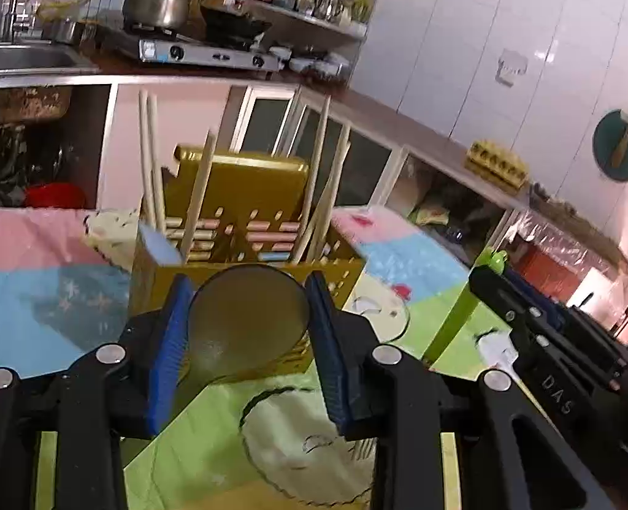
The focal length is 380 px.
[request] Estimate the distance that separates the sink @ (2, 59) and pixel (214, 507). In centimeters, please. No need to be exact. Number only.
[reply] 120
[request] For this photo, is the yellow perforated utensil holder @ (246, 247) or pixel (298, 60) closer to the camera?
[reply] yellow perforated utensil holder @ (246, 247)
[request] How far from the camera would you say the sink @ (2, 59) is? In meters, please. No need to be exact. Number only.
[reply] 0.70
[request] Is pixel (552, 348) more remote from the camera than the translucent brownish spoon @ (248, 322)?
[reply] yes
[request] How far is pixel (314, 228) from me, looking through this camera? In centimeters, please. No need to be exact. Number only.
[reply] 31
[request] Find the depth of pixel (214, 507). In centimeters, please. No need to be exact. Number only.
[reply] 21
